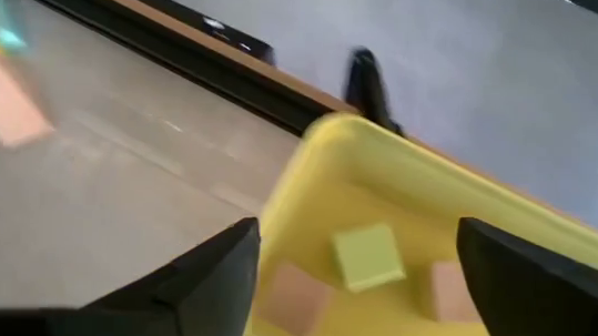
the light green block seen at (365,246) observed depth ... 18 centimetres
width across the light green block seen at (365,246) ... 3 centimetres
